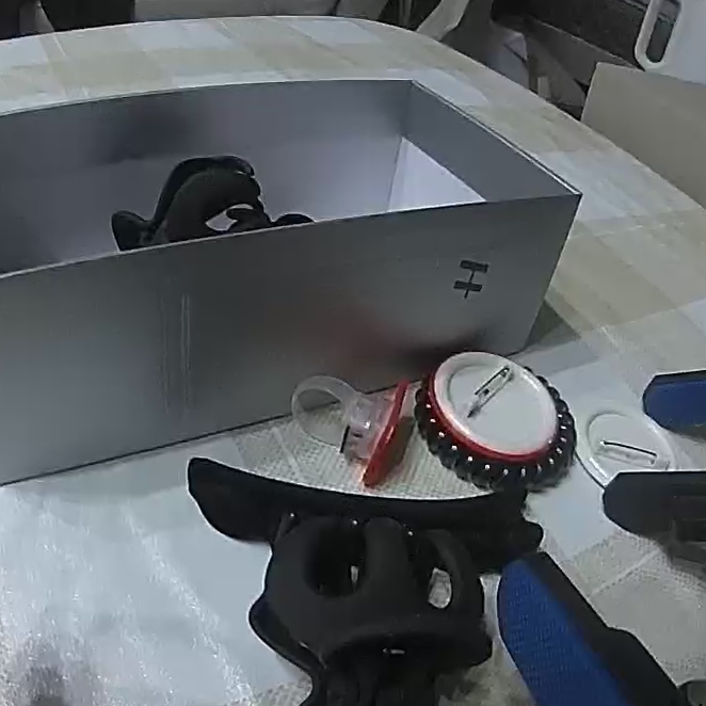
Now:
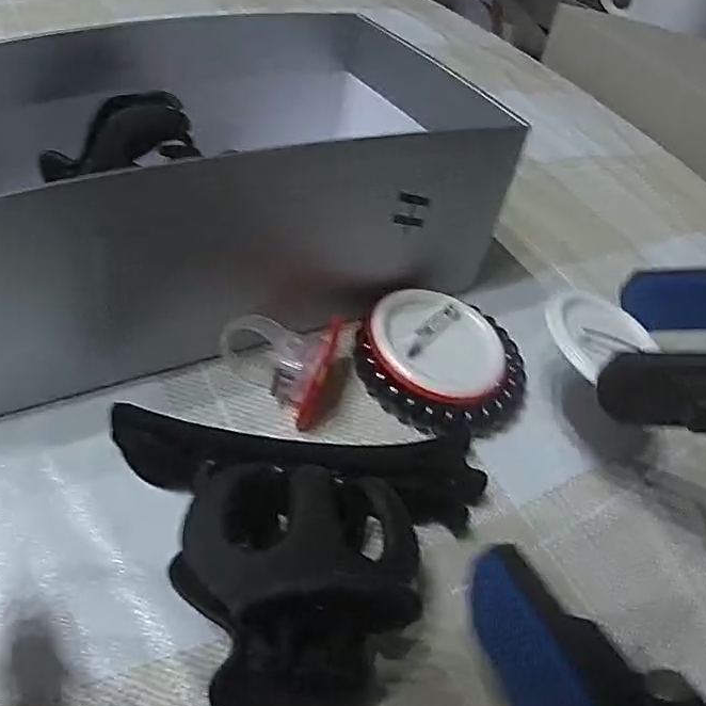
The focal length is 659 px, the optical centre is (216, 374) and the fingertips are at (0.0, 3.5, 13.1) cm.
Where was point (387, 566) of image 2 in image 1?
[455, 613]
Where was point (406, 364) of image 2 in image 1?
[466, 423]
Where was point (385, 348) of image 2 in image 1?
[446, 408]
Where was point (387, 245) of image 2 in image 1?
[448, 310]
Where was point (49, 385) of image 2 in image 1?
[128, 439]
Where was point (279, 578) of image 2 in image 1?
[358, 623]
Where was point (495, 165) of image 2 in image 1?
[549, 233]
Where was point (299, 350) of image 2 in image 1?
[367, 410]
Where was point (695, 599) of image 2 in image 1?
out of view
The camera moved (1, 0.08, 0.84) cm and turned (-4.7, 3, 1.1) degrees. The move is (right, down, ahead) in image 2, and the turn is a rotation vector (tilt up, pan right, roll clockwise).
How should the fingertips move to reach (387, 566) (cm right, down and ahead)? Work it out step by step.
In image 1: (455, 613)
Lens distortion: too large to triangulate
Depth ~ 11.5 cm
Right of the camera ~ 3.2 cm
Down from the camera ~ 3.5 cm
From the fingertips = (right, down, depth) - fingertips = (3.2, 3.5, 11.5) - (0.0, 3.5, 13.1) = (3.2, 0.0, -1.6) cm
Between the fingers? maybe
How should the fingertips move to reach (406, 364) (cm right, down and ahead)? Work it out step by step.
In image 1: (466, 423)
Lens distortion: too large to triangulate
Depth ~ 17.0 cm
Right of the camera ~ 5.1 cm
Down from the camera ~ -0.3 cm
From the fingertips = (right, down, depth) - fingertips = (5.1, -0.3, 17.0) - (0.0, 3.5, 13.1) = (5.1, -3.8, 3.9) cm
Between the fingers? no
